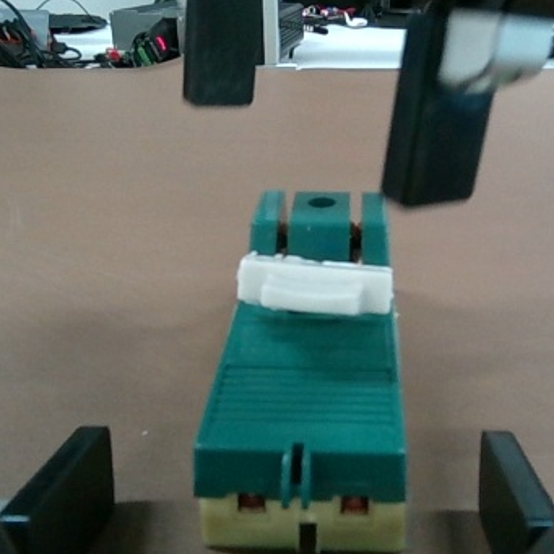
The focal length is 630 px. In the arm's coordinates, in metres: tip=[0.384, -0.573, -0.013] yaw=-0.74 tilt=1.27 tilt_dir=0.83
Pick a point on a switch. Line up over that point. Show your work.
Switch: at (301, 402)
Where the gripper would land: (298, 467)
Error right in the picture ≈ 0.003 m
Error up in the picture ≈ -0.016 m, after correcting for the viewing angle (in raw pixels, the point is above the landing spot)
Picture right, in the arm's axes = (cos(yaw), sin(yaw)) = (cos(-0.74), sin(-0.74)) = (0.738, -0.674)
Picture up, in the arm's axes = (-sin(yaw), cos(yaw)) = (0.674, 0.738)
Move = error right × picture right + error up × picture up = 0.003 × (0.738, -0.674) + (-0.016) × (0.674, 0.738) = (-0.009, -0.014) m
Target = tip + move = (0.384, -0.573) + (-0.009, -0.014) = (0.375, -0.587) m
Length of the move = √((-0.009)² + (-0.014)²) = 0.017 m
Lined up before the move (within 0.02 m)? 0.017 < 0.02, so yes
